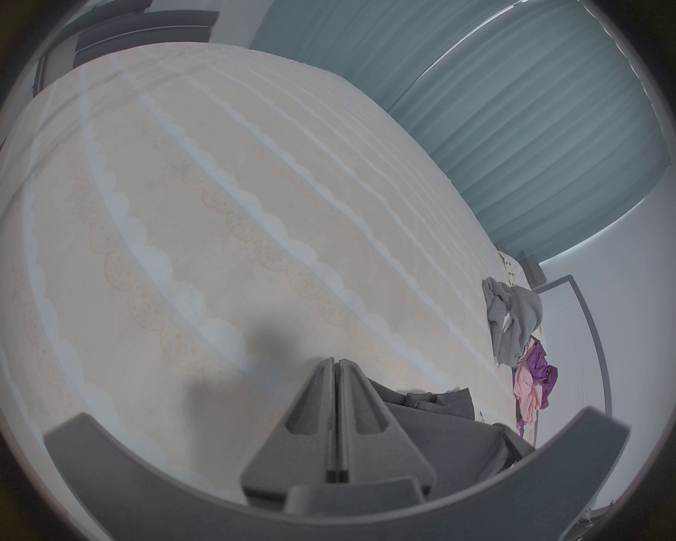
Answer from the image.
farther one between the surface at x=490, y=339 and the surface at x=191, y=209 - The surface at x=490, y=339
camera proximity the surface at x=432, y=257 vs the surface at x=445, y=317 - The surface at x=445, y=317
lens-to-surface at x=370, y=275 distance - 16.5 cm
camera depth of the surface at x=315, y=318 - 11.8 cm
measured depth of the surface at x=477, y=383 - 20.9 cm
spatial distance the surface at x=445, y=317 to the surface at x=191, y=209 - 28.4 cm
